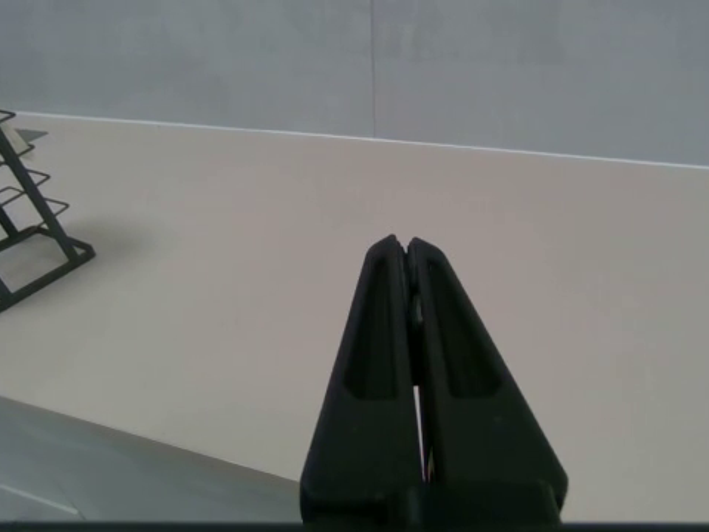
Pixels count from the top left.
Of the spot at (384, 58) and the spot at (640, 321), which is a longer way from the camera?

the spot at (384, 58)

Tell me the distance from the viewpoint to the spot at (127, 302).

463 mm

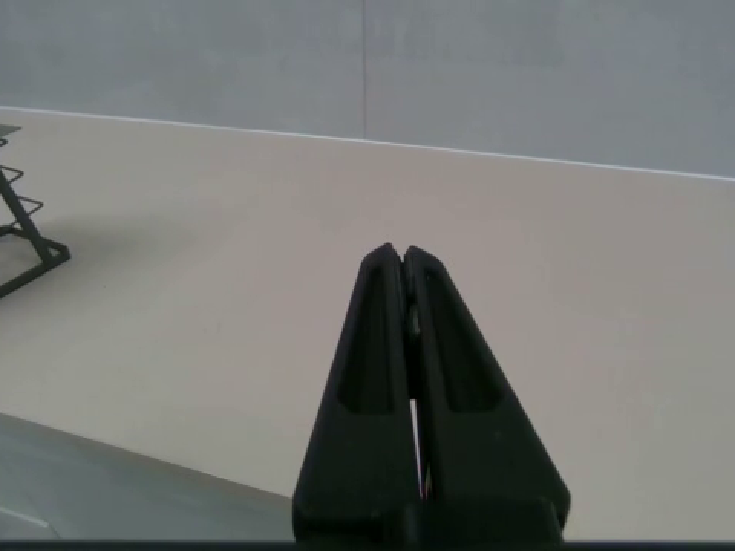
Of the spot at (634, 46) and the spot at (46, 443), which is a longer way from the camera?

the spot at (634, 46)

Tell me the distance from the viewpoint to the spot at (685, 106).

627 mm

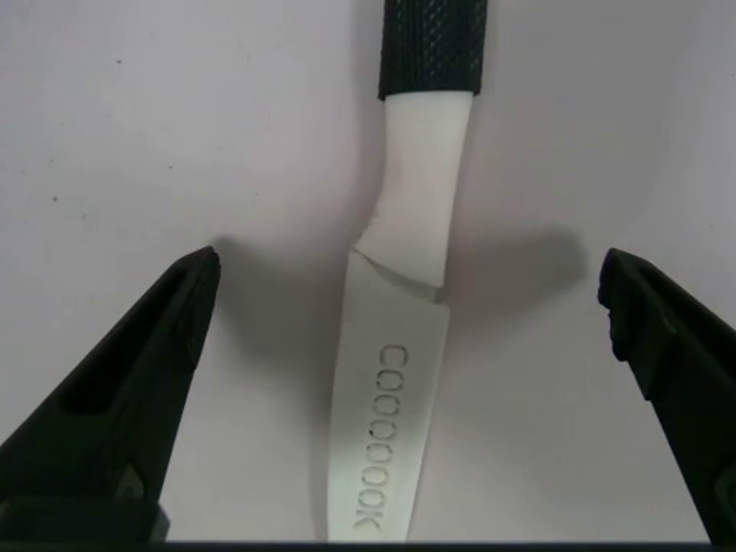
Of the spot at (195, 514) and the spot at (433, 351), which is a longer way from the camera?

the spot at (195, 514)

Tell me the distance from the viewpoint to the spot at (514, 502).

151 mm

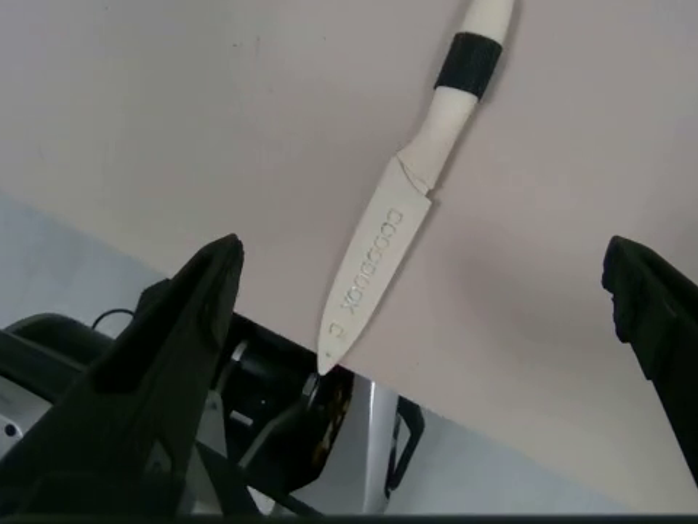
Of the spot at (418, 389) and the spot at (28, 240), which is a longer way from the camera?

the spot at (28, 240)

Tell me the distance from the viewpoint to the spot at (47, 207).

276 mm

